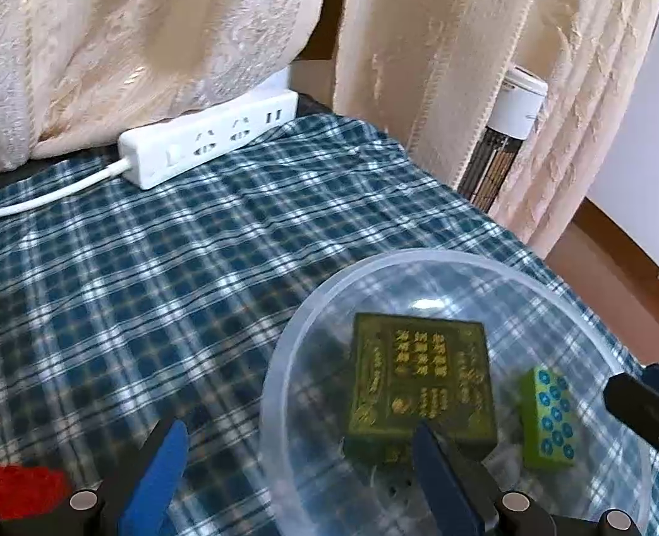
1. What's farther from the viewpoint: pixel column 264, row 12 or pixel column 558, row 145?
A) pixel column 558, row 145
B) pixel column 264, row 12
A)
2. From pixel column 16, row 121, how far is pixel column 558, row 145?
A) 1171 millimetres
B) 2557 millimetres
A)
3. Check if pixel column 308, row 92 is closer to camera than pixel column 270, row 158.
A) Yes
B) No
B)
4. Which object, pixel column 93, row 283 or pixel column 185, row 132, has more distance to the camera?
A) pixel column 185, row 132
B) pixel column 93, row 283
A)
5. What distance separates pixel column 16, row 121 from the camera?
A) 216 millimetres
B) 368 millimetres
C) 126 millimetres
A)
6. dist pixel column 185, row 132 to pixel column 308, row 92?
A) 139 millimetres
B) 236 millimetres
B)
